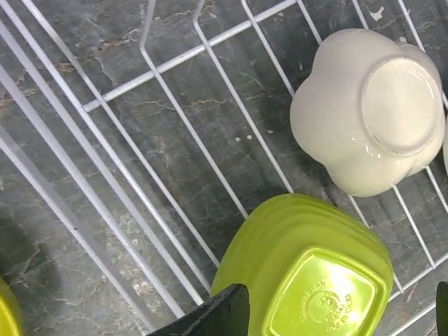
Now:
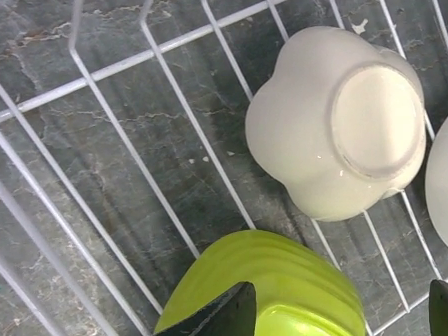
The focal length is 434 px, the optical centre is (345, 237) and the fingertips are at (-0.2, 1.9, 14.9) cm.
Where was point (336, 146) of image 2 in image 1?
[367, 129]
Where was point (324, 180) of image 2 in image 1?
[357, 159]
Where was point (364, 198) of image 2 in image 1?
[392, 174]
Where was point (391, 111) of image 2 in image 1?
[412, 96]
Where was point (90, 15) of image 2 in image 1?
[152, 21]
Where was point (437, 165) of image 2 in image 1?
out of view
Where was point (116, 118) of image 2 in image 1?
[178, 104]
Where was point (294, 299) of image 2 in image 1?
[330, 245]
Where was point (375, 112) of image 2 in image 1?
[398, 98]
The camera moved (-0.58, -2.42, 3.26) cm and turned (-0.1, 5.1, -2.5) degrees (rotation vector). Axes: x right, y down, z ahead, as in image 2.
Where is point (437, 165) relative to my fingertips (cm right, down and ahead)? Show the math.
In image 1: out of view, so can't triangulate
Depth by eye ≈ 24.8 cm
Right of the camera = (x − centre x) × depth ÷ focal length = (437 − 345) × 24.8 ÷ 434 = 5.3 cm
Down from the camera = (y − centre y) × depth ÷ focal length = (165 − 237) × 24.8 ÷ 434 = -4.1 cm
From the fingertips = (right, down, depth) − fingertips = (5.3, -4.1, 24.8) − (-0.2, 1.9, 14.9) = (5.5, -6.0, 9.9) cm
Is that point where the fingertips would close? no
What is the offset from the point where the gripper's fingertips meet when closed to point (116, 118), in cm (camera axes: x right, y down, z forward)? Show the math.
In image 1: (178, 104)
Lens distortion: small
Without the rotation = (178, 104) rotated by (0.1, -5.1, 2.5) degrees = (138, 90)
Disparity in y = 90 − 118 = -28 px
Pixels from centre = 90 − 237 = -147 px
Depth = (focal length × move down − pixels from centre × move ahead) ÷ disparity = (434 × (-2.42) − (-147) × 3.26) ÷ (-28) = (-1050.28 − (-479.22)) ÷ (-28) = -571.06 ÷ (-28) = 20.4 cm
Right of the camera ≈ -10.9 cm
Down from the camera ≈ -5.7 cm
From the fingertips = (right, down, depth) − fingertips = (-10.9, -5.7, 20.4) − (-0.2, 1.9, 14.9) = (-10.7, -7.6, 5.5) cm
Is that point where the fingertips would close? no
